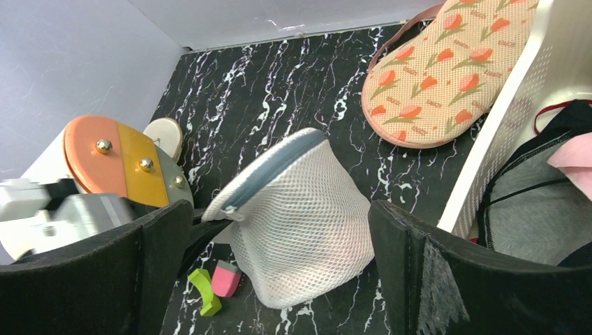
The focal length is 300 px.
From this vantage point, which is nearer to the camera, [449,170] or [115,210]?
[115,210]

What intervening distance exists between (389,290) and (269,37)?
70.1 centimetres

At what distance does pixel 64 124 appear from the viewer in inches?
27.50

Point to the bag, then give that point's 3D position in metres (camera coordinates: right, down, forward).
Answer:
(307,216), at (0.010, 0.040, 0.265)

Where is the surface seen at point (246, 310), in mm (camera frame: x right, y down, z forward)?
(-78, 220, 472)

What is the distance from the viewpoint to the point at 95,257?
0.08 metres

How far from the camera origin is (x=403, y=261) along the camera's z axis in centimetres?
10.5

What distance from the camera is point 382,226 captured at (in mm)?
126

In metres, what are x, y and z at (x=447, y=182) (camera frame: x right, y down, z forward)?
(0.202, 0.016, 0.403)

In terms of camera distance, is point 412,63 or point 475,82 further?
point 412,63

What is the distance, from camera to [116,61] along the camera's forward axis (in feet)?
2.54

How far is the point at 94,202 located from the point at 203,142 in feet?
1.76

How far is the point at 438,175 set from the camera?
1.352 ft

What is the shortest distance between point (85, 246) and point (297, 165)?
0.19 m

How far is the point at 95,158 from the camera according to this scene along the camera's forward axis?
1.434ft

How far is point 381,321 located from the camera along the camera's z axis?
0.38 m

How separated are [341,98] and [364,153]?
0.12m

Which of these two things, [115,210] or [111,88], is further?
[111,88]
